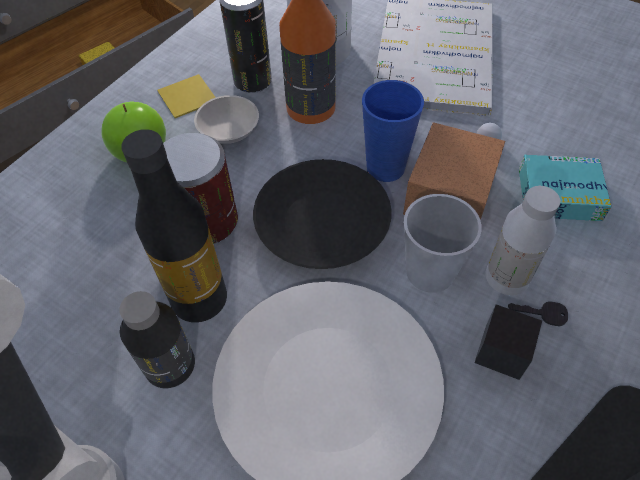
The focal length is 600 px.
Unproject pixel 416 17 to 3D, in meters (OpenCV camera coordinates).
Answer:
(0.143, -0.329, 0.883)

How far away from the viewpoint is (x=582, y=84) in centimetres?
81.5

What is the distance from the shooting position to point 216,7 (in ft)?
3.058

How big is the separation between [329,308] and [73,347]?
262 mm

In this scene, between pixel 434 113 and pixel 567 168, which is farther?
pixel 434 113

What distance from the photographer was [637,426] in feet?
1.764

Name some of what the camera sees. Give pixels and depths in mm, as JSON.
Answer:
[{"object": "plate", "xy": [322, 214], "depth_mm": 690}, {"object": "tile", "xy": [186, 95], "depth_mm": 813}]

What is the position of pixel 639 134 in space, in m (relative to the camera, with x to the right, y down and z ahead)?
(0.406, -0.134, 0.759)

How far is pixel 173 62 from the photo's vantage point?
2.814 ft

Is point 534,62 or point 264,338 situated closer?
point 264,338

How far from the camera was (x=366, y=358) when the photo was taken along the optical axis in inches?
23.09

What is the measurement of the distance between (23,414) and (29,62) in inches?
62.11

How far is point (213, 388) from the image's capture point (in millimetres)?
557

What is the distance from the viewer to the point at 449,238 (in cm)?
63.1

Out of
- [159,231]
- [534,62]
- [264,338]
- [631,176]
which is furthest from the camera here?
[534,62]

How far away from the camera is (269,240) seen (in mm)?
651

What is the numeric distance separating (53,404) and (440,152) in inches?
18.69

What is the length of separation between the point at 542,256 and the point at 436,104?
290mm
